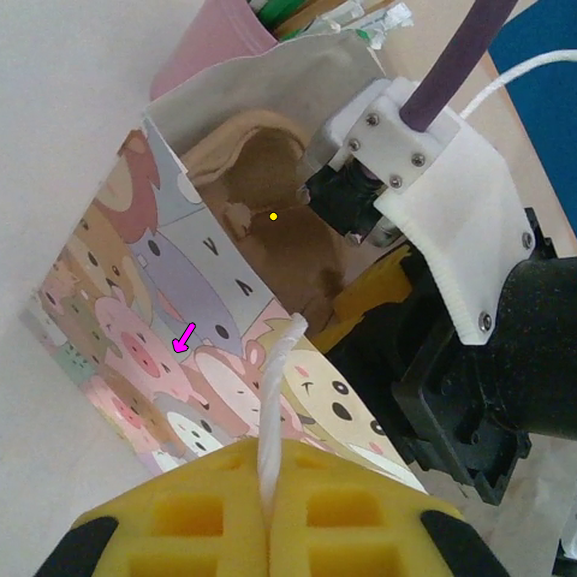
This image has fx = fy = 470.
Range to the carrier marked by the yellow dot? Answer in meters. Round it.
0.24

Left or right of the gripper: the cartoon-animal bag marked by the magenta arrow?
left

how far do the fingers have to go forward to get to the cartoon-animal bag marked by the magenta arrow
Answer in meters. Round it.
0.11

